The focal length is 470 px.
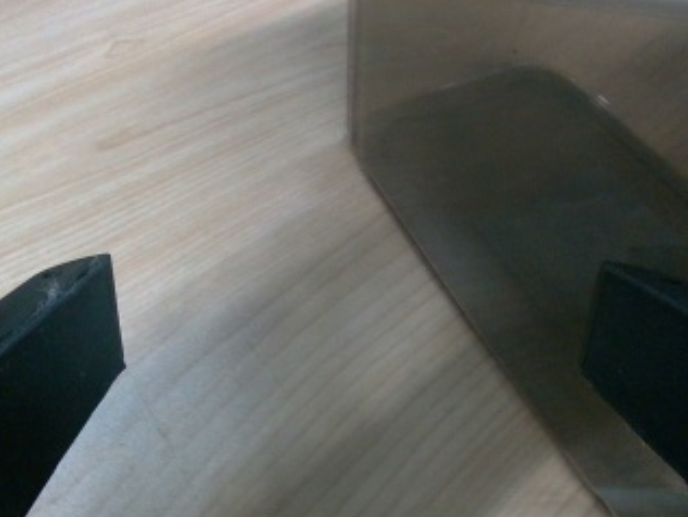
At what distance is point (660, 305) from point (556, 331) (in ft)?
0.127

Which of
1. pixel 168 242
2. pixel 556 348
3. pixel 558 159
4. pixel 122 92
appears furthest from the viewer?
pixel 122 92

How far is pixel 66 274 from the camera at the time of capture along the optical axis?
3.11 inches

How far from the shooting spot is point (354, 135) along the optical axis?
0.192m

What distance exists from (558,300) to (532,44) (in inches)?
2.10

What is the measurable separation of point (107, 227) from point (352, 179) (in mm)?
99

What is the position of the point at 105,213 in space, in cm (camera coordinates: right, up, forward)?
(-9.3, 1.7, 17.6)

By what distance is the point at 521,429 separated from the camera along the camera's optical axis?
151 millimetres

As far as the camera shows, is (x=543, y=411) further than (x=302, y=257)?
No

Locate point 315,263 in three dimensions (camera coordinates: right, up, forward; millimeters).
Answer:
(-11, -2, 174)

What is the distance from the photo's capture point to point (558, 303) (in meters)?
0.107

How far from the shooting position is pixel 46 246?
166 millimetres

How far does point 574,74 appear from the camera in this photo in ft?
0.272

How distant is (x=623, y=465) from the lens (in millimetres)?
110

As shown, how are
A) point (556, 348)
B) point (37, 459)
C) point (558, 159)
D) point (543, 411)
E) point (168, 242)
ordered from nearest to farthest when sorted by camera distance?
point (37, 459)
point (558, 159)
point (556, 348)
point (543, 411)
point (168, 242)

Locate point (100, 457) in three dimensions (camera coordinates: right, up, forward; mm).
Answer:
(-71, -58, 132)

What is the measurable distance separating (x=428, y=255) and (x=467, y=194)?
47mm

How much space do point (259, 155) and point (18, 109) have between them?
4.44 inches

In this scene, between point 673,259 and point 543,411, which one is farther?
point 543,411

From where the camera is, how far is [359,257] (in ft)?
0.582

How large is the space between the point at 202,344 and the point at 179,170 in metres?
0.078

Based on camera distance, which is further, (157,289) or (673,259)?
(157,289)

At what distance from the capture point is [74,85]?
0.211 metres
